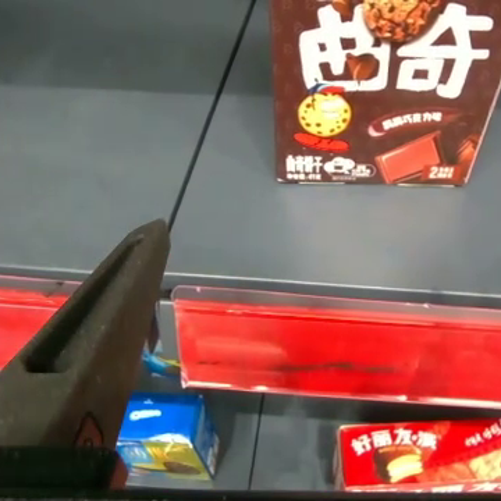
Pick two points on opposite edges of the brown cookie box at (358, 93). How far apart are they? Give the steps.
True span ≈ 9.1 cm
Edges: (274, 93), (500, 93)
Span in the image = 500 − 274 = 226 px
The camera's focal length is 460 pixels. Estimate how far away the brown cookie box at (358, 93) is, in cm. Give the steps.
Depth = focal length × true span / span in the image = 460 × 9.1 / 226 = 18.5 cm
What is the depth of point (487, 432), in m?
0.466
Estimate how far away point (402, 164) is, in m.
0.213
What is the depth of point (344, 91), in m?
0.186
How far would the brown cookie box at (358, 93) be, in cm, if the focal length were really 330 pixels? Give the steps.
Depth = focal length × true span / span in the image = 330 × 9.1 / 226 = 13.3 cm
